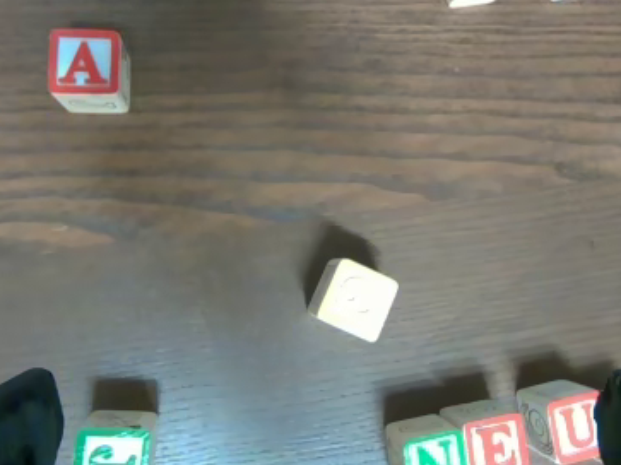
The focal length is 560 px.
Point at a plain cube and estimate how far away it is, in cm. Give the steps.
Pixel: (354, 300)
Edge pixels: (318, 283), (389, 313)
Span in pixels = √((389 − 318)² + (313 − 283)²) = 77 px
Real span ≈ 3.6 cm
Distance = focal length × real span / span in pixels = 560 × 3.6 / 77 = 26.2 cm
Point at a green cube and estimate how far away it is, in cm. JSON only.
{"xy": [112, 462], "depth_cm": 23.0}
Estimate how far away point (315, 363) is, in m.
0.28
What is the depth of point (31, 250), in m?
0.26
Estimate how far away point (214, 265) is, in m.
0.28
